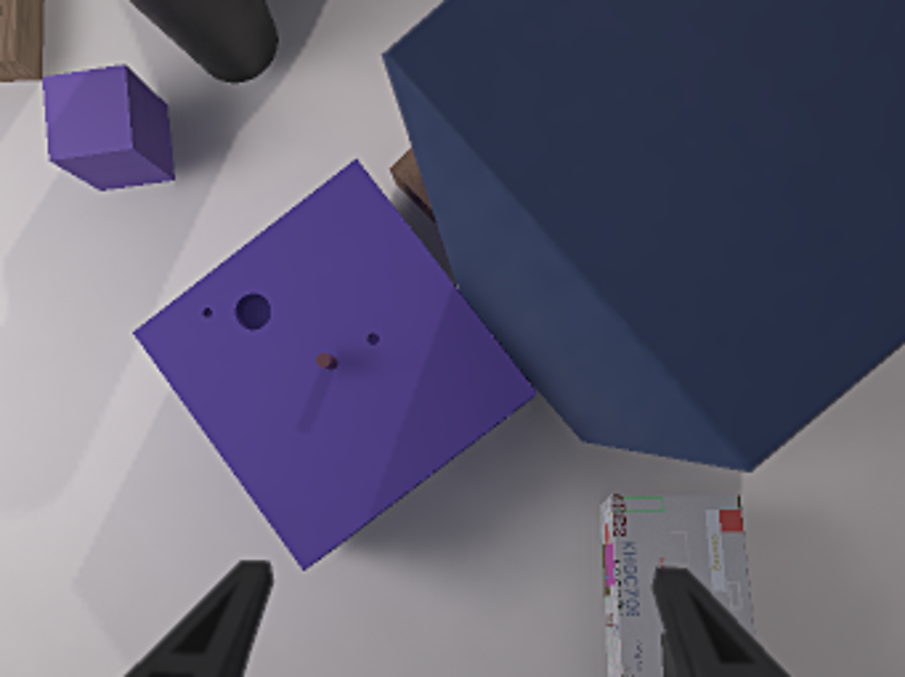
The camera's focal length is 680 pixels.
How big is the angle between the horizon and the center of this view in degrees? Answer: About 81 deg
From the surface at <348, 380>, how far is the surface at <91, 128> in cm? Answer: About 20 centimeters
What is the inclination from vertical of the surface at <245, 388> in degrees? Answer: About 90 deg
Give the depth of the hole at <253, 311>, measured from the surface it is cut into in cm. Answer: About 1 centimeter
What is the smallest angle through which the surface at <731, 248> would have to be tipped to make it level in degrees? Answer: About 0 deg
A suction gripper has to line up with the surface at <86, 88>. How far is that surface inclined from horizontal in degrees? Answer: About 0 deg
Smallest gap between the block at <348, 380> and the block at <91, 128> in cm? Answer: About 9 centimeters
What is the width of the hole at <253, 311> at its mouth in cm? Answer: About 2 centimeters
